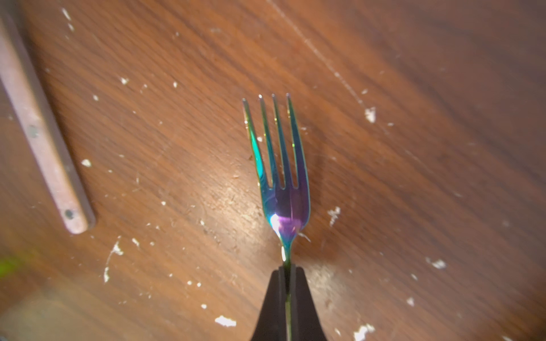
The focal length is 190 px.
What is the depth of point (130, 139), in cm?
11.1
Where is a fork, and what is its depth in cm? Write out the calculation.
Position in the image: (285, 198)
Edge pixels: (260, 192), (308, 182)
Size in the image = √((308 − 260)² + (192 − 182)²) = 49 px
Real size ≈ 2.4 cm
Distance = focal length × real size / size in the image = 190 × 2.4 / 49 = 9.3 cm
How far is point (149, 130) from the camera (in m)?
0.109
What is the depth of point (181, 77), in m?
0.101
